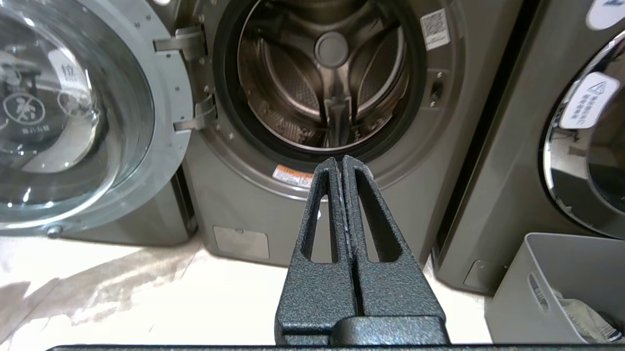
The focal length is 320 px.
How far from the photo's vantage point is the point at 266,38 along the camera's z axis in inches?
44.65

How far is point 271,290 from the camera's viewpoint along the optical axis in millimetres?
935

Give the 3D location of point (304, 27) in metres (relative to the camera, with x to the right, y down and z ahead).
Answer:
(-0.035, -0.506, 1.102)

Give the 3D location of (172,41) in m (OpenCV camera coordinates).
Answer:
(-0.262, -0.245, 0.590)

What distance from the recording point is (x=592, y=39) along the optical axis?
0.525 metres

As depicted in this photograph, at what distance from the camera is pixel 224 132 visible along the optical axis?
2.533ft

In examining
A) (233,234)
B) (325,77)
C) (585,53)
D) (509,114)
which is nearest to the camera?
(585,53)

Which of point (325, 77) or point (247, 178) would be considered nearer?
point (247, 178)

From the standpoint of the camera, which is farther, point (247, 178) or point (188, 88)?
point (247, 178)

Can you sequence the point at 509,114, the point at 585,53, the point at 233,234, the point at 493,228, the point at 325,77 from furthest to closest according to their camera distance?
1. the point at 325,77
2. the point at 233,234
3. the point at 493,228
4. the point at 509,114
5. the point at 585,53

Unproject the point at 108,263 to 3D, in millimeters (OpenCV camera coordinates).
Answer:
(-645, 283, 992)

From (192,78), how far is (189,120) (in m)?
0.086

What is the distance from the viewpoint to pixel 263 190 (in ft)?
2.692

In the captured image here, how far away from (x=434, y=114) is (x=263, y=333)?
68.7 cm

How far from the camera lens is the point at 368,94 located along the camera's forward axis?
1199 mm

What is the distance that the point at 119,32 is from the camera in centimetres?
54.2

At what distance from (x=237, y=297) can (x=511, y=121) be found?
2.687ft

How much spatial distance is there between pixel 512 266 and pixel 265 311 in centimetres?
64.0

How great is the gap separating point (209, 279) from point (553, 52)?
0.988 m

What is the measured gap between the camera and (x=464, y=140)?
702mm

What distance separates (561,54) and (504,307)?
0.586 metres

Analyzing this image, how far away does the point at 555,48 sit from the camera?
549mm

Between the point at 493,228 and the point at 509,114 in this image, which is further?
the point at 493,228
